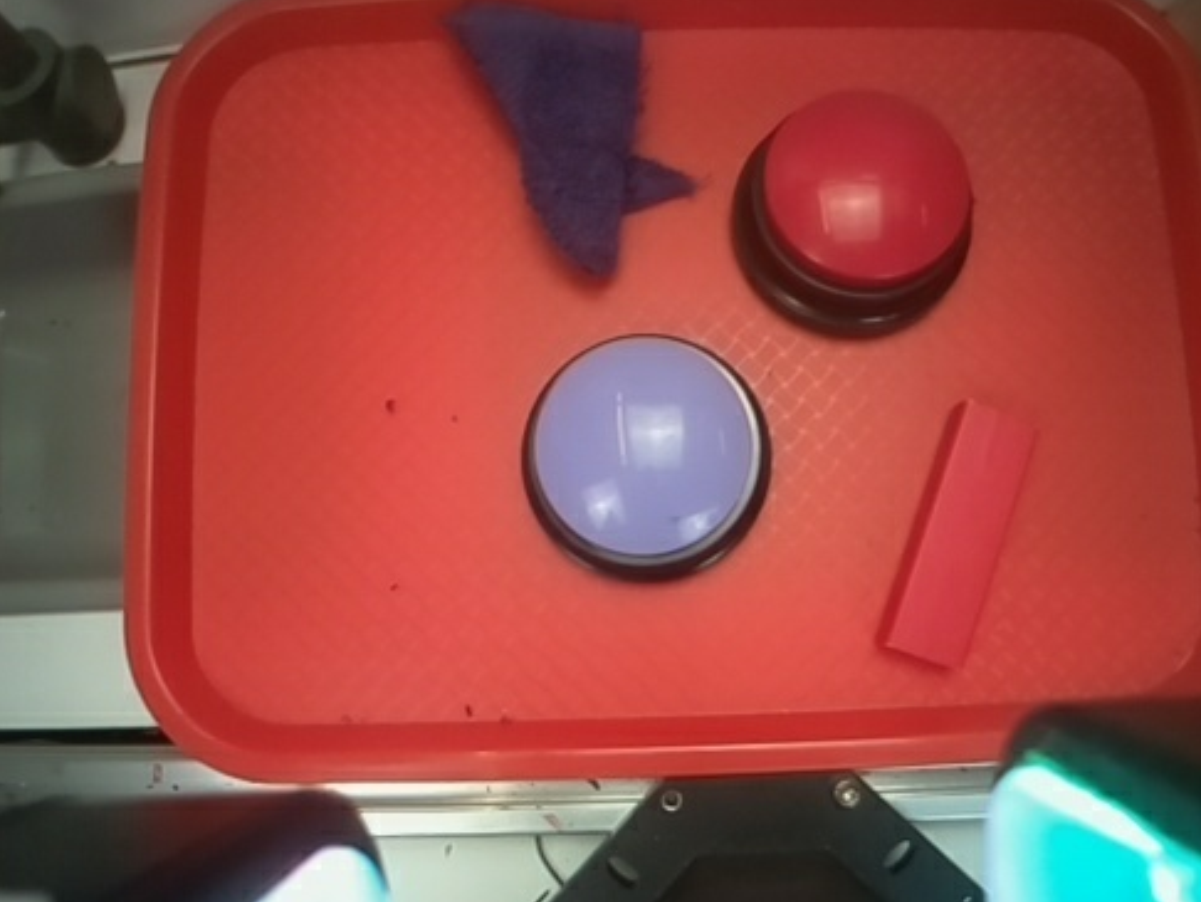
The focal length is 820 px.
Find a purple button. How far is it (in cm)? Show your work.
Pixel: (651, 453)
Edge pixels: (644, 337), (644, 577)
Size in pixels = 577 − 337 = 240 px
True size ≈ 8.2 cm
Depth = focal length × true size / size in pixels = 820 × 8.2 / 240 = 28.0 cm
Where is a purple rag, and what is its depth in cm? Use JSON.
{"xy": [567, 114], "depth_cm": 28.9}
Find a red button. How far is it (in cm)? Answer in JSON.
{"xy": [866, 189], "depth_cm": 26.6}
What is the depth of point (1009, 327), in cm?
29.7
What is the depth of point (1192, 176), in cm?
29.1
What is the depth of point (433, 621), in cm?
29.3
